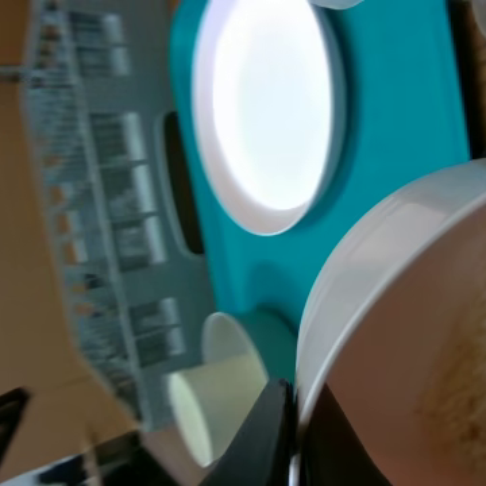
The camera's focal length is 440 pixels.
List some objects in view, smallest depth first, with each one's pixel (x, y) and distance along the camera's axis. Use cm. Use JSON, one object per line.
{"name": "teal tray", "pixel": [405, 120], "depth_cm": 23.2}
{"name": "white plate", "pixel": [269, 110], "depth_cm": 32.0}

